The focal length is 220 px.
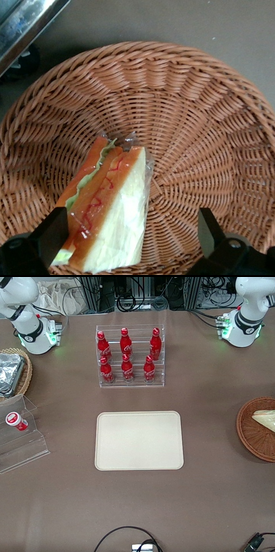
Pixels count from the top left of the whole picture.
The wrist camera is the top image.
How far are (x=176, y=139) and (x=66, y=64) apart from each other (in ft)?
0.416

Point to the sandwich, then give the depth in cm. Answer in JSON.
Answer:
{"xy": [109, 212], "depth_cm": 15.9}

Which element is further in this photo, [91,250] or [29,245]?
[91,250]

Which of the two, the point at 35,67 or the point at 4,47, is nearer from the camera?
the point at 4,47

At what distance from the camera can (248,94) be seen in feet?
0.644

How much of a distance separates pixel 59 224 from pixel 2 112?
164mm

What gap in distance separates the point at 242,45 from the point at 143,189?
0.189 meters

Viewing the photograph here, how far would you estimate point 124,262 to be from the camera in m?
0.175

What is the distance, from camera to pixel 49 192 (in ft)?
0.818

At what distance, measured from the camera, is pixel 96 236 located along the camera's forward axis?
146 millimetres

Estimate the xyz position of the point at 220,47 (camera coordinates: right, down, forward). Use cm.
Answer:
(9.1, -9.8, 23.8)

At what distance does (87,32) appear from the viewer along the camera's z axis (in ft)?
0.759

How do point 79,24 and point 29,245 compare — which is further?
point 79,24

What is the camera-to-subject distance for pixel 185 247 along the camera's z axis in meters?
0.267

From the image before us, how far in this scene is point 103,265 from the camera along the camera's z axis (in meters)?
0.149

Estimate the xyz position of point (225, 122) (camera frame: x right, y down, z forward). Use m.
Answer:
(0.095, -0.016, 0.233)

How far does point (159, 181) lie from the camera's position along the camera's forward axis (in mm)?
242

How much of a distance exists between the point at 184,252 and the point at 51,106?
0.228 meters
